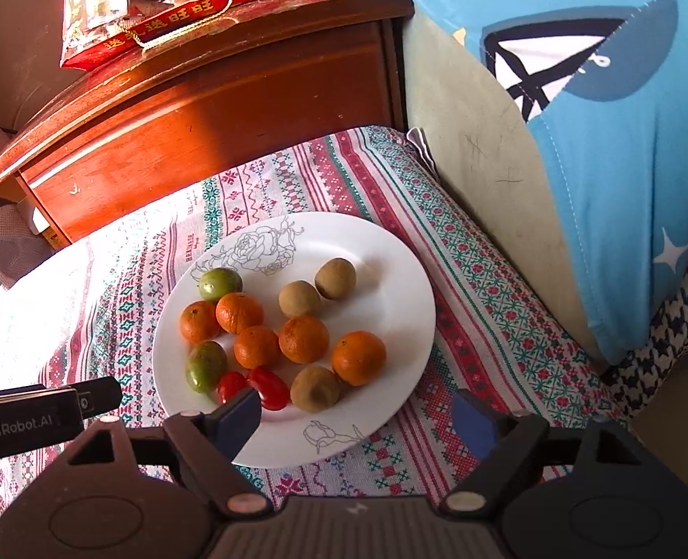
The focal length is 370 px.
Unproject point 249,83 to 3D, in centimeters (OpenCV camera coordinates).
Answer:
(-9.3, -19.4, 32.2)

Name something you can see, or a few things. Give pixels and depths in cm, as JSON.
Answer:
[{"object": "mixed fruits", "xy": [281, 336], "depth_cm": 22.5}, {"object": "white plate", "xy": [401, 291], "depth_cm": 25.0}]

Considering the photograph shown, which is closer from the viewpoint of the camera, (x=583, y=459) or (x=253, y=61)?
(x=583, y=459)

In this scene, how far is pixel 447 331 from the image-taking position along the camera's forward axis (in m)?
0.228

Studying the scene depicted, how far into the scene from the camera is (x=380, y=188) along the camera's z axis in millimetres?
332

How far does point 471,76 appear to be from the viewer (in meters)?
0.226

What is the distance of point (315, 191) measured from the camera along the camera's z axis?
13.83 inches

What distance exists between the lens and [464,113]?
25.8 cm

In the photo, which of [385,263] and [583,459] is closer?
[583,459]

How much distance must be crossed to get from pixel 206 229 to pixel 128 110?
15.5cm

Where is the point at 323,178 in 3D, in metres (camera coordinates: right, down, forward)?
(-0.021, -0.100, 0.359)

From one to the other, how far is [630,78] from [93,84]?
430 millimetres

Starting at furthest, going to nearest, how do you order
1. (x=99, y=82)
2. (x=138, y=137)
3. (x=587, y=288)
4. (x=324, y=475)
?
(x=138, y=137), (x=99, y=82), (x=324, y=475), (x=587, y=288)

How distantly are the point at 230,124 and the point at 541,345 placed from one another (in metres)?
0.346

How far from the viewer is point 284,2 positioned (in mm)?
311

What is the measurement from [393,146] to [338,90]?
8.4 centimetres

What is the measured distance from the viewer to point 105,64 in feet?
1.339

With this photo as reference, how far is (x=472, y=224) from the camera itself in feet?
0.946
